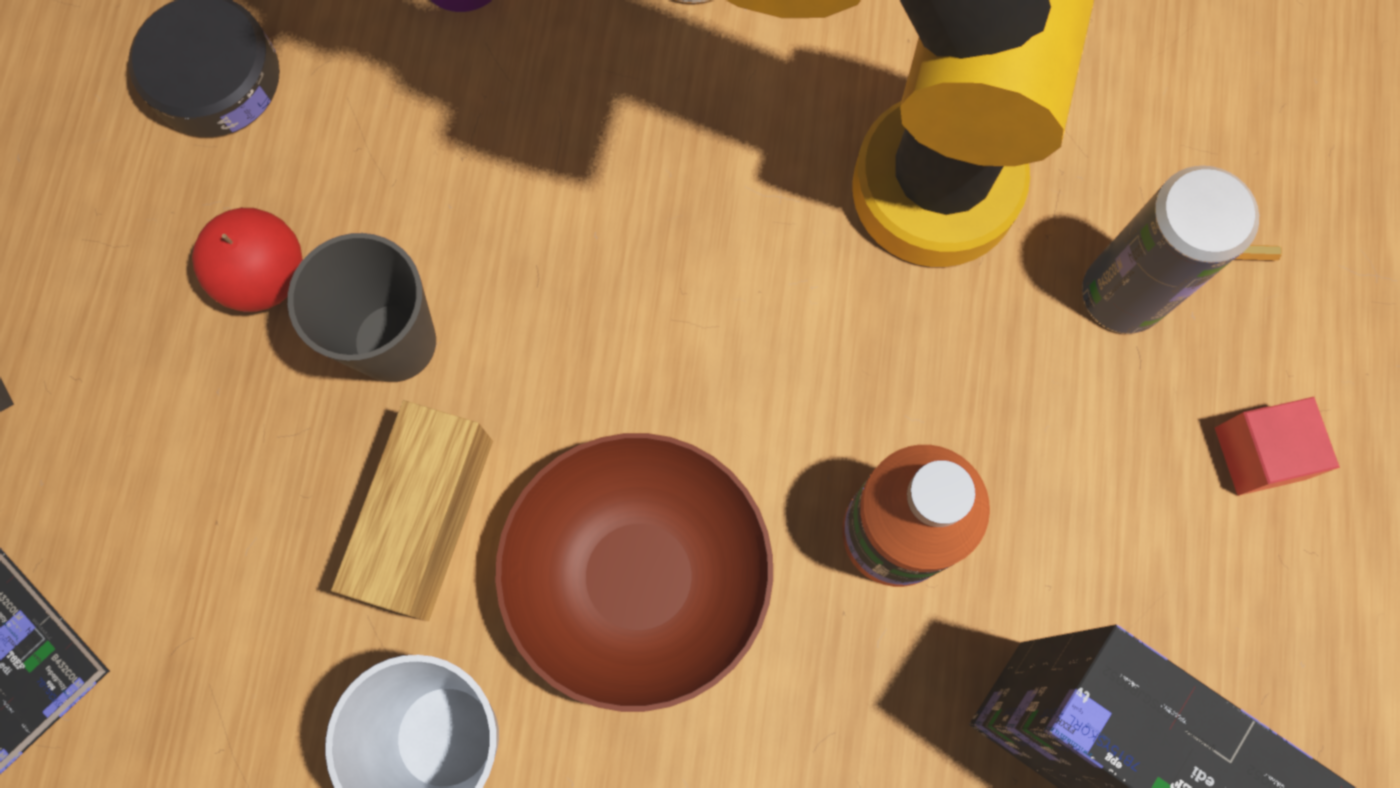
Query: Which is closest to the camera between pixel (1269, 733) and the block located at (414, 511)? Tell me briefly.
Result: Closer: pixel (1269, 733)
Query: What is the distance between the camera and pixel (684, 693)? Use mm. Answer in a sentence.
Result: The depth is 655 mm.
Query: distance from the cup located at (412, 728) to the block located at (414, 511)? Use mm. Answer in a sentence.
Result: That's roughly 125 mm.
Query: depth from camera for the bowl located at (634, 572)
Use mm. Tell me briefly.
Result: Somewhere near 710 mm.
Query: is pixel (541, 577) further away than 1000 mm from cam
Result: No
